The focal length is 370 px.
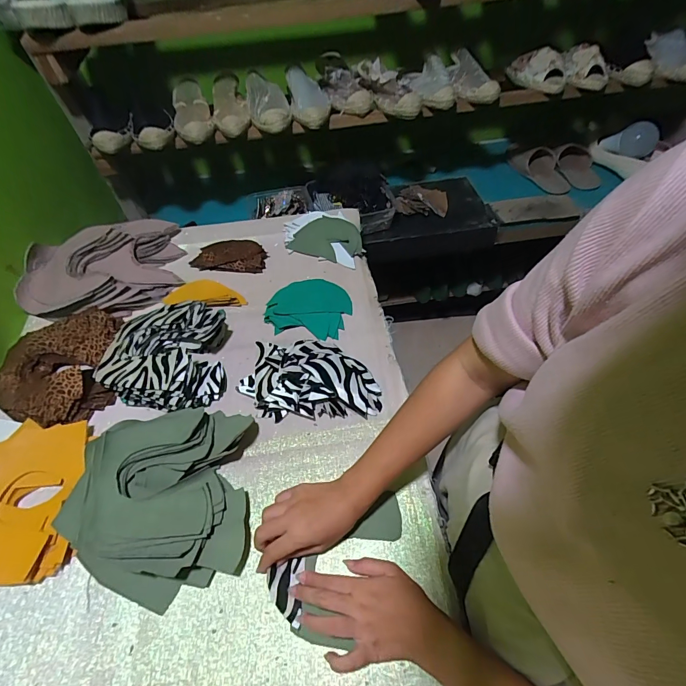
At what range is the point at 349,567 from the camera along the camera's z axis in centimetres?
42.3

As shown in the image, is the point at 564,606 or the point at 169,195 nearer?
the point at 564,606

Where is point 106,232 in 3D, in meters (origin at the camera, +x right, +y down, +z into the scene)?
(-0.432, -0.202, 0.669)

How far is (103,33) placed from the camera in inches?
23.74

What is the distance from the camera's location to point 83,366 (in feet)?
1.877

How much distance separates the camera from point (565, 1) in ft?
2.866

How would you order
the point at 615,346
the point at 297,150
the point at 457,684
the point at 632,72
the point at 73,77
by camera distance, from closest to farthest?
the point at 615,346 < the point at 457,684 < the point at 73,77 < the point at 632,72 < the point at 297,150

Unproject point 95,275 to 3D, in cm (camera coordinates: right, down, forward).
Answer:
(-41.3, -11.2, 61.4)

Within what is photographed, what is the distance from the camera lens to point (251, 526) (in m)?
0.455

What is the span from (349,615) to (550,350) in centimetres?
31.7

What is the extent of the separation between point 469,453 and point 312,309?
1.120 ft

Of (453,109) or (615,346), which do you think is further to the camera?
(453,109)

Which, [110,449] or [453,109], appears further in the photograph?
[453,109]

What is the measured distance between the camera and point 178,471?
0.460m

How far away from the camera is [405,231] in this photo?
91.2 cm

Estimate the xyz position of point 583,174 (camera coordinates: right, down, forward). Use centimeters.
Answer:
(65.4, -46.0, 102.5)

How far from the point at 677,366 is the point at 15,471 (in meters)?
0.668

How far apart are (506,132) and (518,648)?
4.349 ft

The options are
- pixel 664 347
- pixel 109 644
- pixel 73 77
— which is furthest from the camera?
pixel 73 77

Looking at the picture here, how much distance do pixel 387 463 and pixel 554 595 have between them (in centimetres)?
20.5

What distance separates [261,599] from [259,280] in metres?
0.488

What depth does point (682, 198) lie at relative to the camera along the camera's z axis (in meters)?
0.190

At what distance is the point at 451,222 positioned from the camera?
92.5cm
